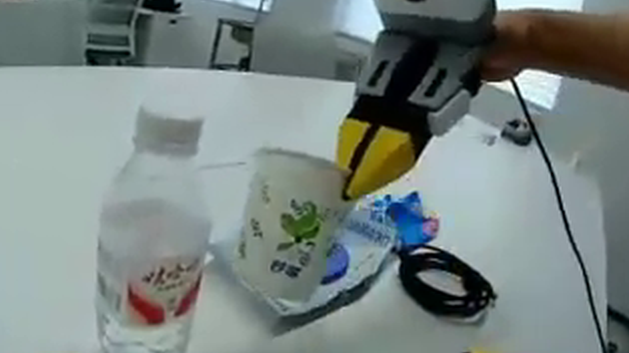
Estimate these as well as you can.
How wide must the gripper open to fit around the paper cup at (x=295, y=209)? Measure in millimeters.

53 millimeters

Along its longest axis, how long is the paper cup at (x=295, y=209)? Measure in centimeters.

8.3 centimeters

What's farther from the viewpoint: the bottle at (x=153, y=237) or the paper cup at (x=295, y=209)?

the paper cup

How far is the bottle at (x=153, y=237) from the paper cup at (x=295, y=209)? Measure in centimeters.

8.0 centimeters

